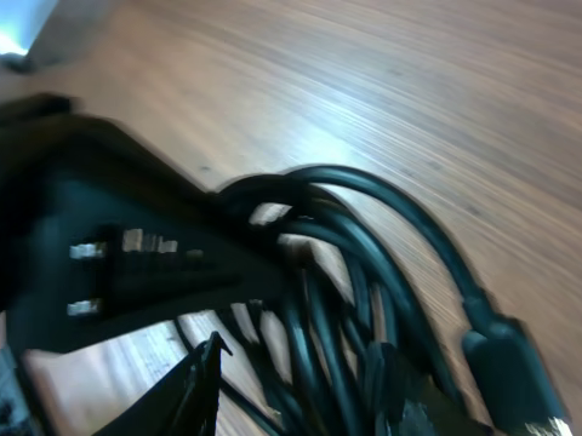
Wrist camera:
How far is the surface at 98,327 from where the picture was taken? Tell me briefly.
Estimated at 4.9 inches.
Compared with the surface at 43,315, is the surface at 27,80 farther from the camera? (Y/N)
Y
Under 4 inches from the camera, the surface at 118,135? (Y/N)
N
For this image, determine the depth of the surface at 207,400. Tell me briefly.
The camera is 3.3 inches from the surface at 207,400.
